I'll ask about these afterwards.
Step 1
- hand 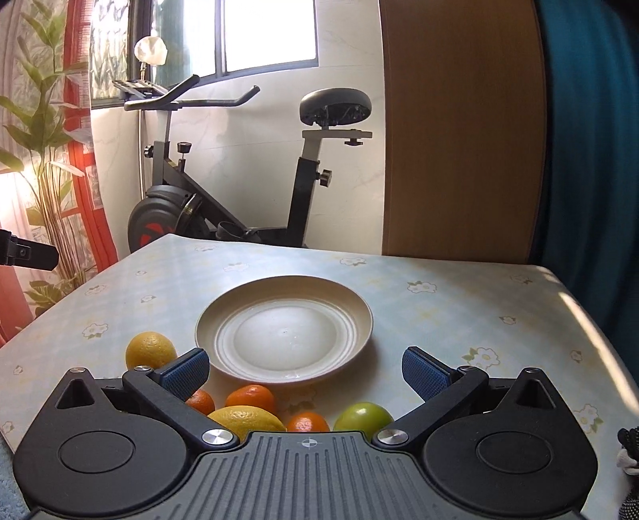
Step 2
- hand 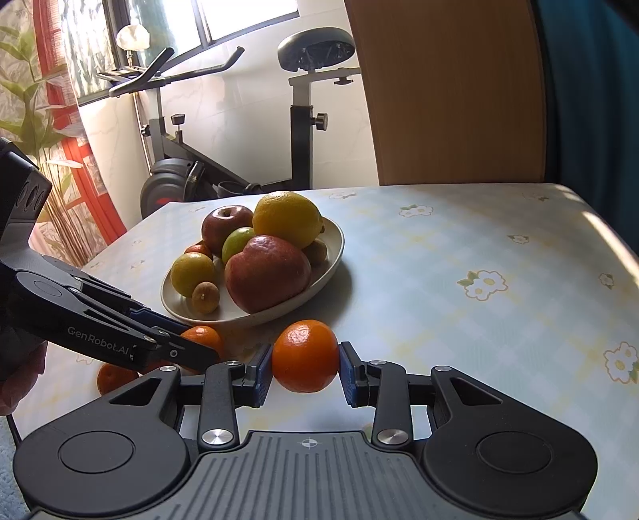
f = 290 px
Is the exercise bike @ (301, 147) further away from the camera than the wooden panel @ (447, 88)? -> Yes.
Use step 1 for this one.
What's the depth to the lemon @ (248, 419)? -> It's roughly 0.172 m from the lens.
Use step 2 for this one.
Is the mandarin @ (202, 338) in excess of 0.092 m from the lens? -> Yes.
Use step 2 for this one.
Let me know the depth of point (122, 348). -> Estimated at 0.127 m.
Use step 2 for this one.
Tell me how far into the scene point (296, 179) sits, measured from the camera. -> It's 0.897 m away.
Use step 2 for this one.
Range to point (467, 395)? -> I'd estimate 0.075 m.
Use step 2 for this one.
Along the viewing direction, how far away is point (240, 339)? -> Somewhere near 0.242 m.
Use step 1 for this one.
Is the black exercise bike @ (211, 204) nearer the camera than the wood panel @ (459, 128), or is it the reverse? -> That's the wood panel.
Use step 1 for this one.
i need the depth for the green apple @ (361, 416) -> About 0.174 m from the camera.
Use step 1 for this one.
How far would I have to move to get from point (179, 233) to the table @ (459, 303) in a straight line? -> I get 0.974 m.
